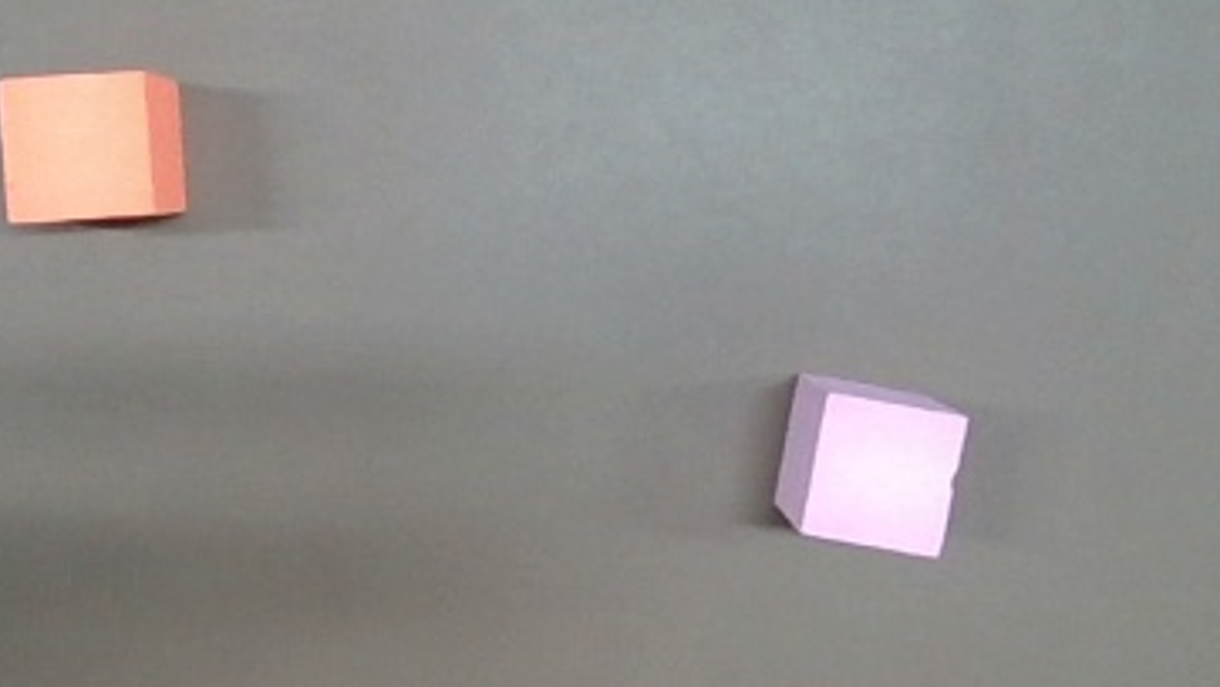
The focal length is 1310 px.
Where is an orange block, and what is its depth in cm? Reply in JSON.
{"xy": [92, 143], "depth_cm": 53.5}
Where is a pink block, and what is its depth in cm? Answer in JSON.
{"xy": [871, 452], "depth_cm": 54.0}
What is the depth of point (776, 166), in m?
0.59
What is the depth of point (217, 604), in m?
0.62
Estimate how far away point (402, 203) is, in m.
0.59
